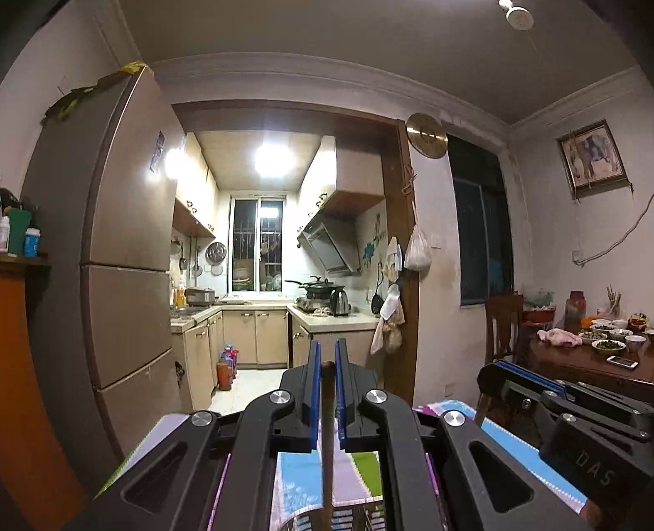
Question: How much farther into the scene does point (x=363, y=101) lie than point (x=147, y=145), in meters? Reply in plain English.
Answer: Seen from the camera, point (x=363, y=101) lies further off than point (x=147, y=145) by about 0.76 meters.

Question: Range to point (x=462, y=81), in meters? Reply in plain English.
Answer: The z-distance from the camera to point (x=462, y=81) is 1.41 meters.

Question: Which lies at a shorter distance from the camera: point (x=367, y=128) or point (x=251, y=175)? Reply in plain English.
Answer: Weighing point (x=367, y=128) against point (x=251, y=175) for camera distance, the nearer is point (x=367, y=128).

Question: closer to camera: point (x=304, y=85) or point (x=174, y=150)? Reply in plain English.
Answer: Measured from the camera, the closer of point (x=304, y=85) and point (x=174, y=150) is point (x=174, y=150).

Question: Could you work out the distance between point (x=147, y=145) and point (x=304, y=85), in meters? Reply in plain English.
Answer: distance from point (x=147, y=145) to point (x=304, y=85) is roughly 1.11 meters

